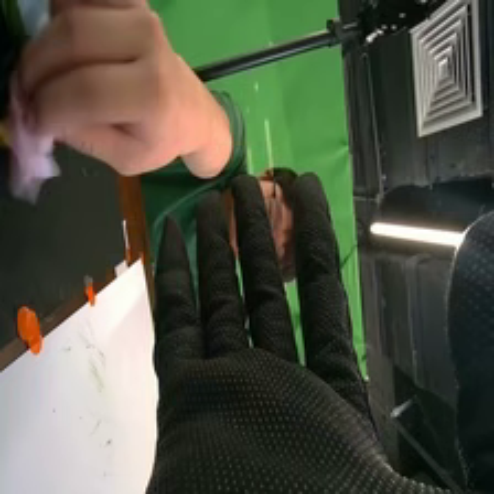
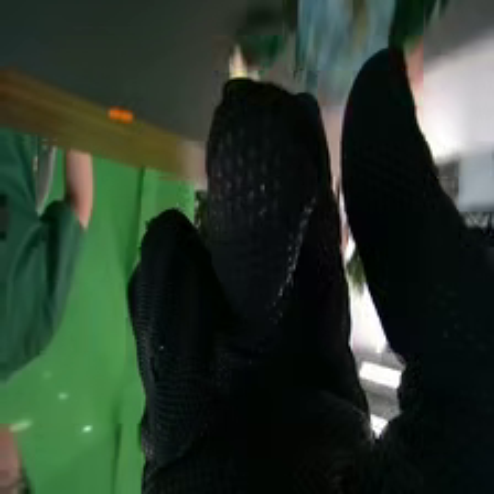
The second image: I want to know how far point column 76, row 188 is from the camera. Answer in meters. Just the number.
0.76
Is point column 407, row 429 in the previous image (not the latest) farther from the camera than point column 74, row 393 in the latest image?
Yes
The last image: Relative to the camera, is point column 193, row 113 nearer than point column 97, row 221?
Yes
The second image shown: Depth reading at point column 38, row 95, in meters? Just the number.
0.22
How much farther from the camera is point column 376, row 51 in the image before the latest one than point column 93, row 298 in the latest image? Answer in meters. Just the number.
1.33
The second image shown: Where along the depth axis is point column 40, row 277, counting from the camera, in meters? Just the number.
0.68
